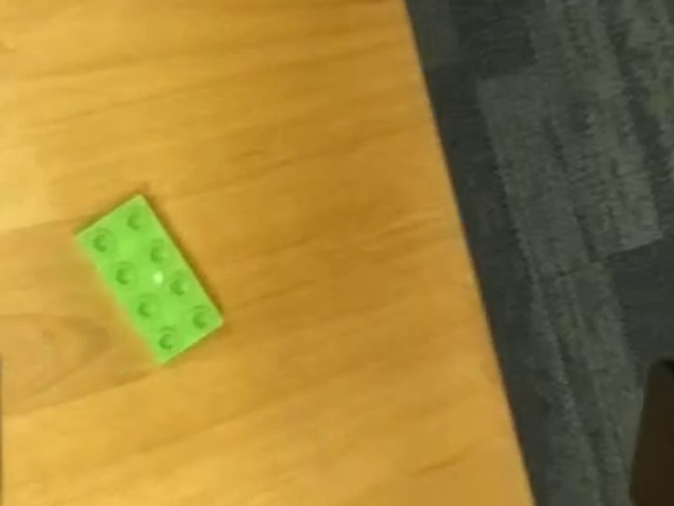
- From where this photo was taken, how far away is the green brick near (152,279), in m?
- 0.477 meters
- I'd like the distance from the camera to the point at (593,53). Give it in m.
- 1.486 meters
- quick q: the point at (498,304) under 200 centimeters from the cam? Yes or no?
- Yes
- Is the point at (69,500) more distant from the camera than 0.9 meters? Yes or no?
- No
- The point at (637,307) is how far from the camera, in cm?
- 153.9 centimeters
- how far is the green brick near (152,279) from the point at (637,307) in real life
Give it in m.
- 1.145 meters
